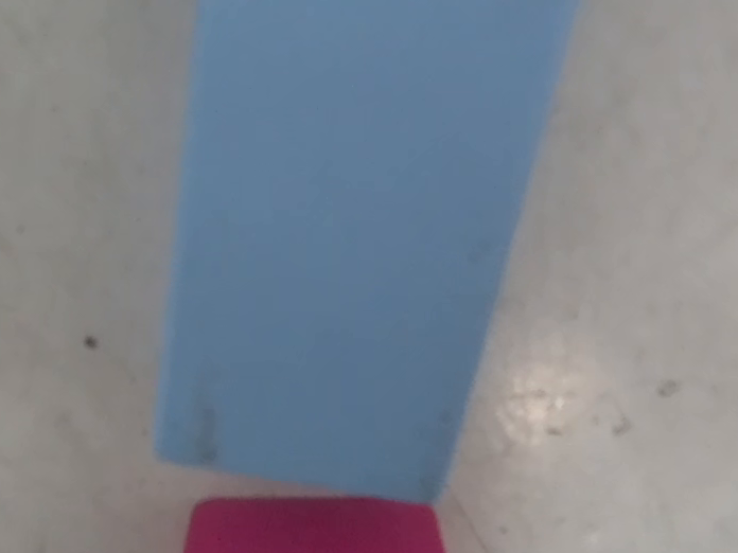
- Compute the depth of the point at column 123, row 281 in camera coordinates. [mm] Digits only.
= 75
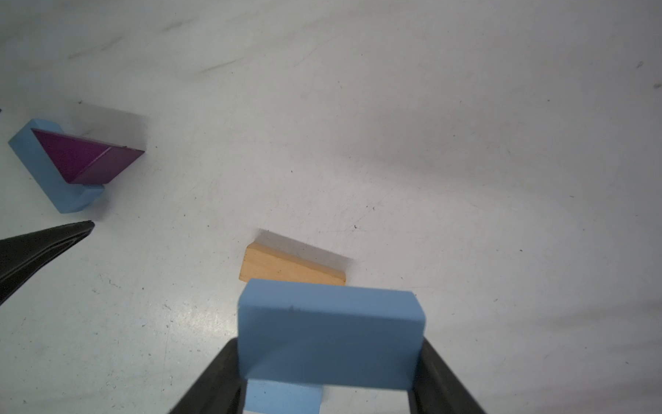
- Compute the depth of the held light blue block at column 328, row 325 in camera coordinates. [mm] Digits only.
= 79
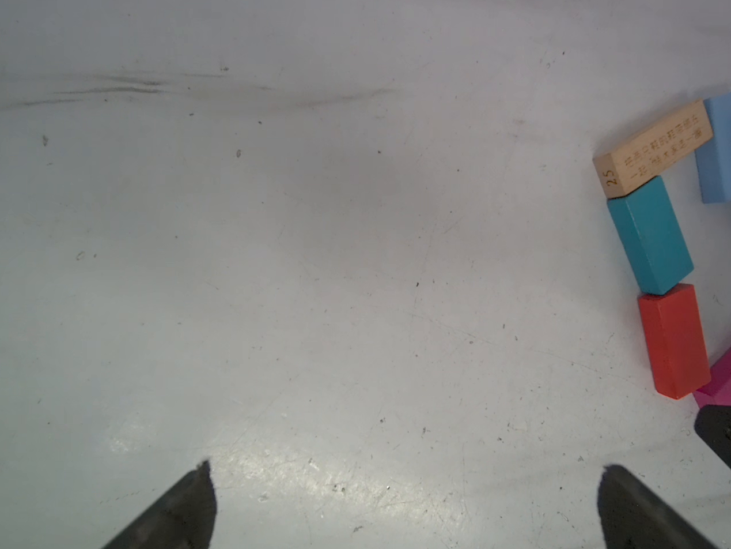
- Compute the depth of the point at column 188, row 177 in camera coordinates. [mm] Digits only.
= 172
